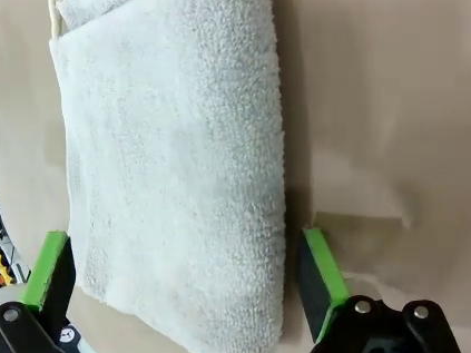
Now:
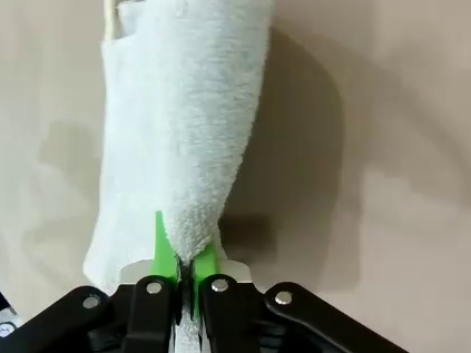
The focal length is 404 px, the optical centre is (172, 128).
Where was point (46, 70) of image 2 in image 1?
[31, 70]
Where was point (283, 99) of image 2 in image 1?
hidden
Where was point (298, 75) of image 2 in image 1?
hidden
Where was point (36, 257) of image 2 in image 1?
hidden
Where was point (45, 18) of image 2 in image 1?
[21, 18]
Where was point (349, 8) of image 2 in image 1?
out of view
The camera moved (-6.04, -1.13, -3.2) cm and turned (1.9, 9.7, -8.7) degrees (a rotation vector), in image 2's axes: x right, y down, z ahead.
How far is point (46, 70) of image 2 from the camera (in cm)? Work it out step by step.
Same point in image 1: (31, 70)
Lens distortion: too large to triangulate
Estimated depth ≈ 36.0 cm
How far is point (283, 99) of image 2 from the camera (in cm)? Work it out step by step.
Same point in image 1: hidden, so can't triangulate
Estimated depth ≈ 19.5 cm
